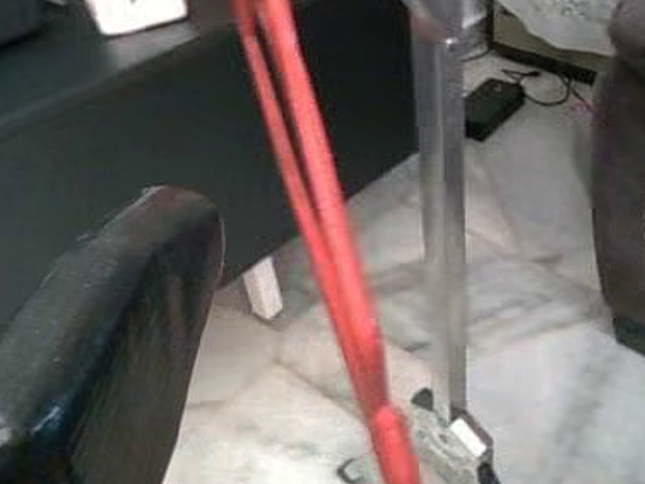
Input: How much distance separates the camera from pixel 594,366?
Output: Close to 1007 millimeters.
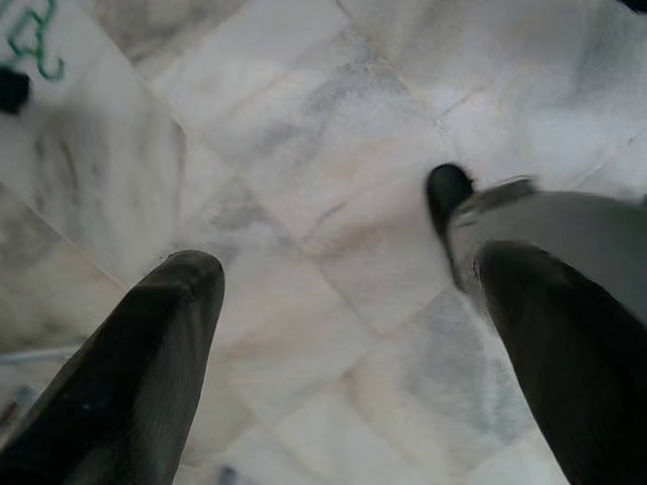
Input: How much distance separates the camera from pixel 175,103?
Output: Close to 662 millimeters.
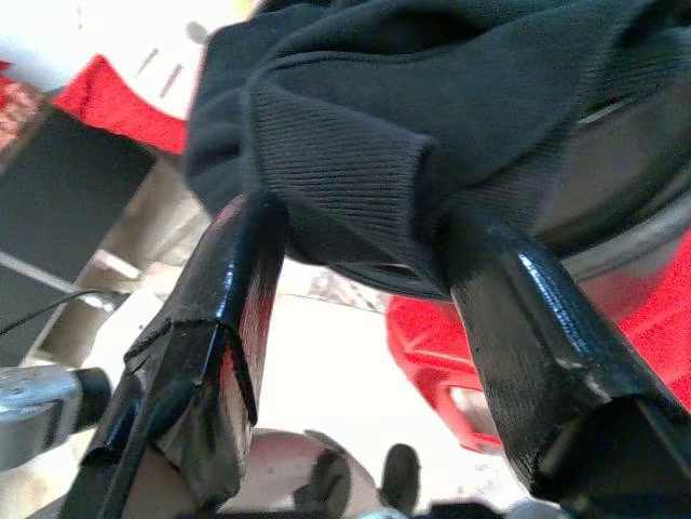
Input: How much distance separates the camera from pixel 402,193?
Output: Close to 93 millimeters.
